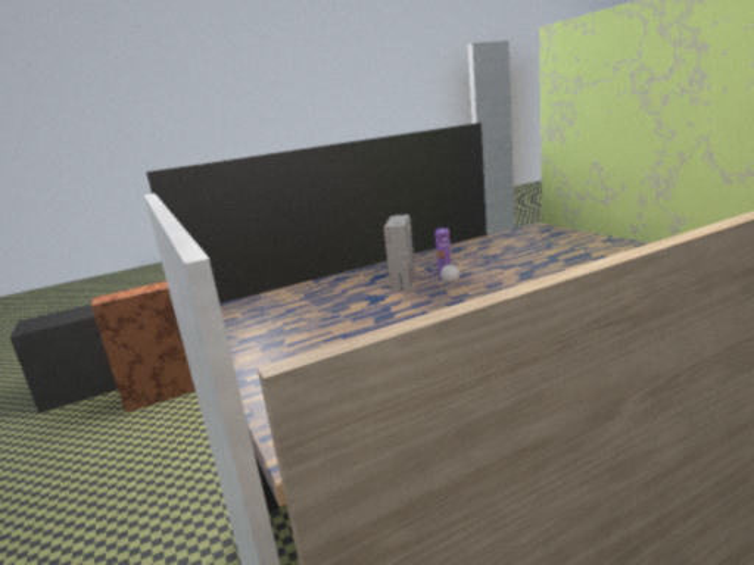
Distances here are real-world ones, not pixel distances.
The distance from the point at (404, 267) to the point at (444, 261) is 9.6 centimetres.
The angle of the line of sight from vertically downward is 72°.
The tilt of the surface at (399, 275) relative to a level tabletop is 90°.
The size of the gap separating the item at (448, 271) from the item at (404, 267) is 6.2 centimetres.
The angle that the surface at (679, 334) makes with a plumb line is 0°.
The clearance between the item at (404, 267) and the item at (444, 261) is 5.6 centimetres.
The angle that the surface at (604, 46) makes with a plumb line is 0°.
